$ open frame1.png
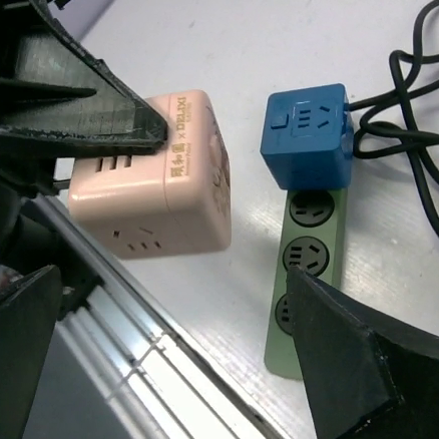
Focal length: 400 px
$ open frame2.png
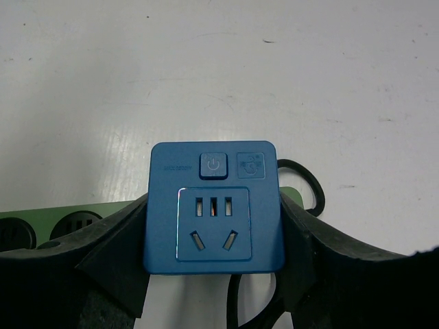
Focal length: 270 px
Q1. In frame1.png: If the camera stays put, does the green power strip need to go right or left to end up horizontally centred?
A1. left

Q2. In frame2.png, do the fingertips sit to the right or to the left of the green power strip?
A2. right

